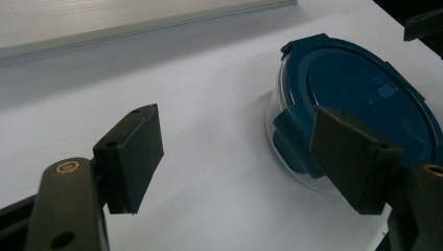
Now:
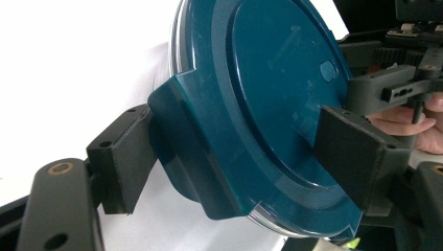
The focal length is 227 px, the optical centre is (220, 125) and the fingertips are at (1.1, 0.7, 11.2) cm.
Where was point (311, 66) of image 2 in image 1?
[370, 90]
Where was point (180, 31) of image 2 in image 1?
[282, 85]
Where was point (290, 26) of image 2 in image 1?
[349, 68]
